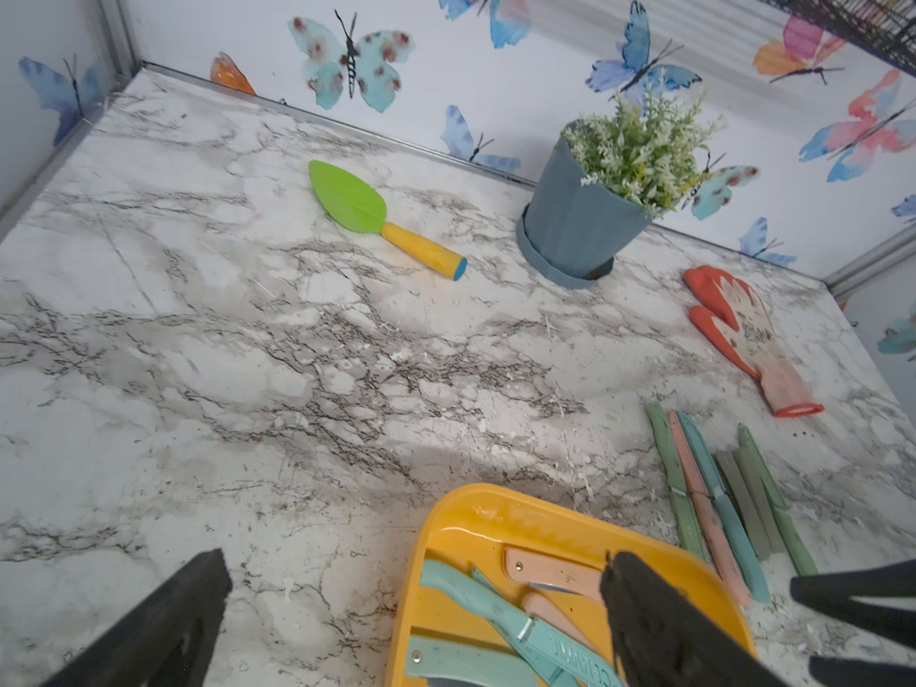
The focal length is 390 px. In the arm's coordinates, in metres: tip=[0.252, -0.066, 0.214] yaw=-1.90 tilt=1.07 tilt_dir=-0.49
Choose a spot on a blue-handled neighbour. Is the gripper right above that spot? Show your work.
Blue-handled neighbour: pixel (732, 525)
Going straight down, the gripper lands at: (324, 599)
Error right in the image ≈ 0.376 m
Error up in the image ≈ 0.059 m
Image right, in the arm's axes = (cos(yaw), sin(yaw)) = (cos(-1.90), sin(-1.90)) = (-0.323, -0.946)
Image up, in the arm's axes = (-sin(yaw), cos(yaw)) = (0.946, -0.323)
Move = error right · image right + error up · image up = 0.376 · (-0.323, -0.946) + 0.059 · (0.946, -0.323) = (-0.066, -0.375) m
New position = tip + move = (0.252, -0.066) + (-0.066, -0.375) = (0.186, -0.441) m
Length of the move = √((-0.066)² + (-0.375)²) = 0.381 m
Lined up (within 0.02 m)? 0.381 ≥ 0.02, so no
